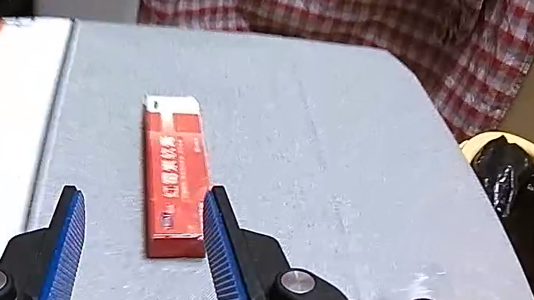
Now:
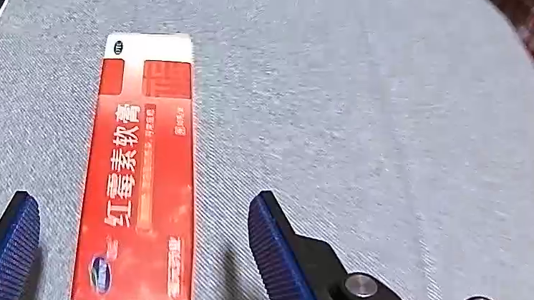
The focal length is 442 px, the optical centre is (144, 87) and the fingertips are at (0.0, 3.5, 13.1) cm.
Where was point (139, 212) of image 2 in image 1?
[181, 197]
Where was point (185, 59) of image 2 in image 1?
[195, 111]
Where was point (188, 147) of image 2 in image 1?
[203, 160]
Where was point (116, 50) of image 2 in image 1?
[154, 106]
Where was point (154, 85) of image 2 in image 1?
[180, 126]
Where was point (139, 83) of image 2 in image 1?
[171, 125]
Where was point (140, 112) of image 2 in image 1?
[174, 140]
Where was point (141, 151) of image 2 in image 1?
[178, 161]
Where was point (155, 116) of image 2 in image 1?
[183, 142]
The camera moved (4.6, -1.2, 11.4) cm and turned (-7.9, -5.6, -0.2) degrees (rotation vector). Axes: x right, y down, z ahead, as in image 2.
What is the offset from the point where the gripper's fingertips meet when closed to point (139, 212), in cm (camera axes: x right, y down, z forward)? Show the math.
In image 1: (181, 197)
Lens distortion: small
With the camera's turn undone = (181, 197) rotated by (7.9, 5.6, 0.2) degrees = (223, 135)
Parallax in x = 223 - 139 = 84 px
Pixels from centre = 223 - 144 = 79 px
Depth = (focal length × move right - pixels from centre × move ahead) / parallax = (442 × 4.6 - 79 × 11.4) / 84 = (2033.2 - 900.6) / 84 = 1132.6 / 84 = 13.5 cm
Right of the camera ≈ -0.2 cm
Down from the camera ≈ 4.0 cm
From the fingertips = (right, down, depth) - fingertips = (-0.2, 4.0, 13.5) - (0.0, 3.5, 13.1) = (-0.2, 0.5, 0.4) cm
If I closed now, would that point be between the fingertips? yes
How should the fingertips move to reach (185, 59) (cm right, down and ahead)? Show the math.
In image 1: (195, 111)
Lens distortion: small
With the camera's turn undone = (195, 111) rotated by (7.9, 5.6, 0.2) degrees = (240, 50)
Parallax in x = 240 - 185 = 55 px
Pixels from centre = 240 - 144 = 96 px
Depth = (focal length × move right - pixels from centre × move ahead) / parallax = (442 × 4.6 - 96 × 11.4) / 55 = (2033.2 - 1094.4) / 55 = 938.8 / 55 = 17.1 cm
Right of the camera = (x - centre x) × depth / focal length = (185 - 144) × 17.1 / 442 = 1.6 cm
Down from the camera = (y - centre y) × depth / focal length = (59 - 87) × 17.1 / 442 = -1.1 cm
From the fingertips = (right, down, depth) - fingertips = (1.6, -1.1, 17.1) - (0.0, 3.5, 13.1) = (1.6, -4.6, 4.0) cm
If I closed now, would that point be between the fingertips? no
